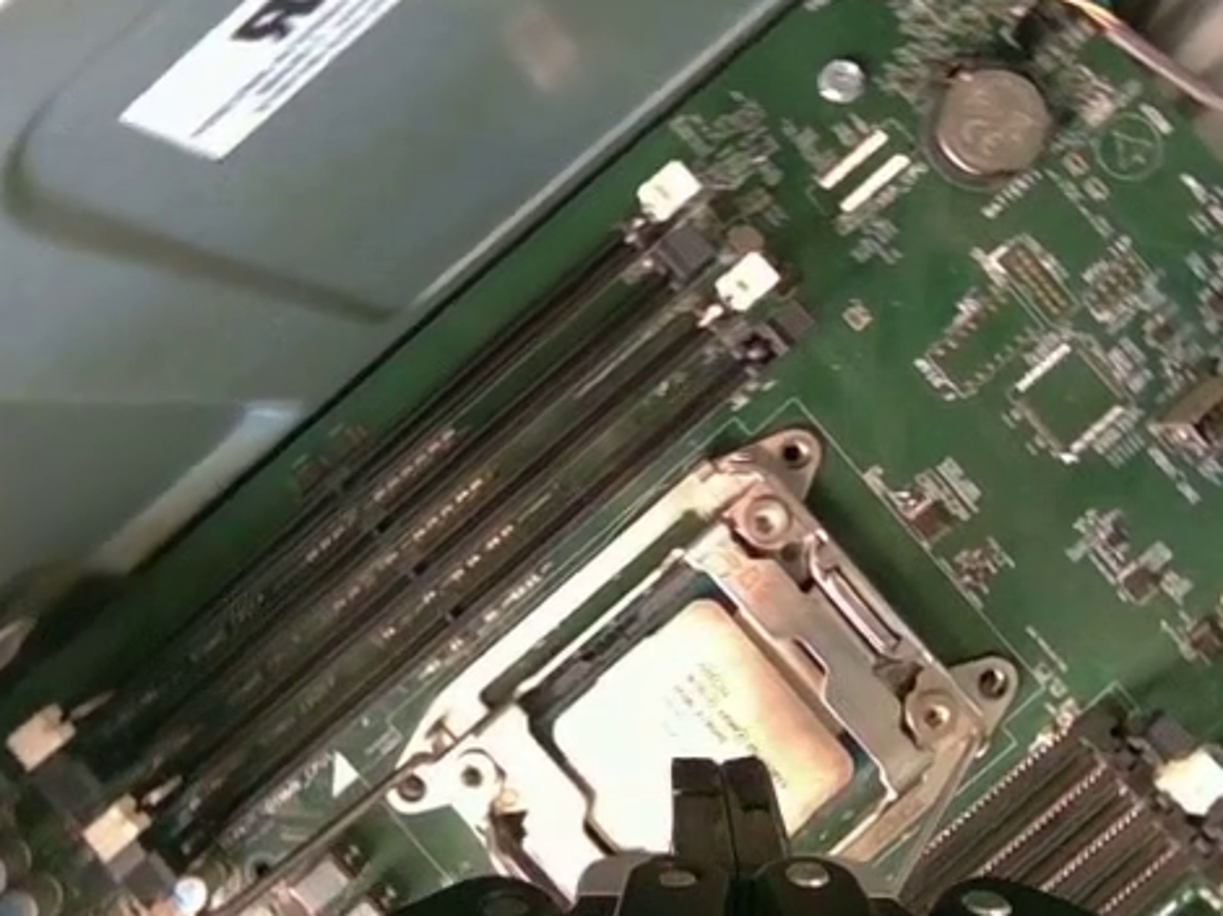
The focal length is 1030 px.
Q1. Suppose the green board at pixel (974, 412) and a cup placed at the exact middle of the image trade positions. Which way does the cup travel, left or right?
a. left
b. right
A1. b

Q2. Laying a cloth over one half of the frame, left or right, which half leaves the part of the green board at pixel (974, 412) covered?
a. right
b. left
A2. a

